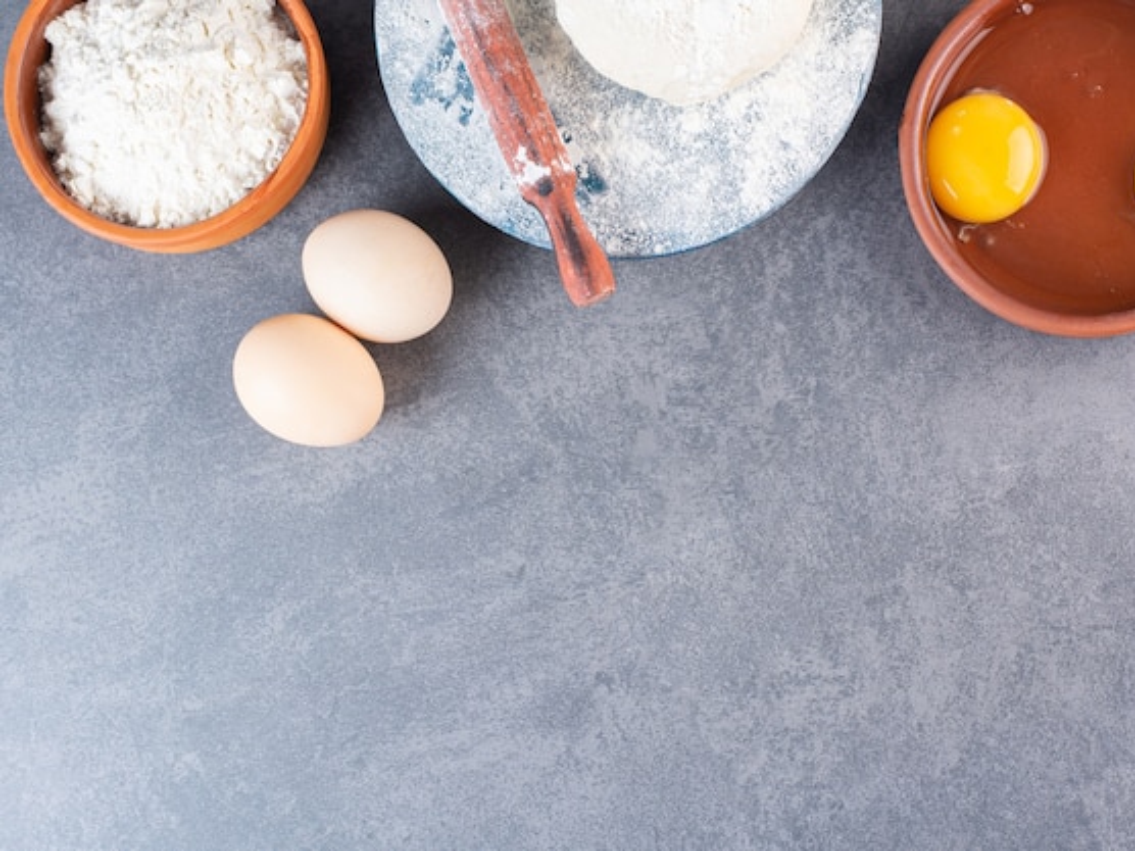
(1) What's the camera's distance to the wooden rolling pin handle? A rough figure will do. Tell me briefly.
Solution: Its depth is about 655mm.
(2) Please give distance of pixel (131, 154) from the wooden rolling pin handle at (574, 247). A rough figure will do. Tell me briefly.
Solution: My estimate is 179mm.
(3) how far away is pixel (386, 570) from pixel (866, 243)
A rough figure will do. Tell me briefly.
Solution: 234mm or so.
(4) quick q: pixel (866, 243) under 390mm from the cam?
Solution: nope
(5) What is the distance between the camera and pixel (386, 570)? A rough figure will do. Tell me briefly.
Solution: The camera is 754mm from pixel (386, 570).
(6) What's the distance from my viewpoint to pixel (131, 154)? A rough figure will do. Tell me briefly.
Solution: Roughly 700mm.
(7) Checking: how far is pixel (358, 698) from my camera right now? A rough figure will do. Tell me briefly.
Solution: Approximately 755mm.
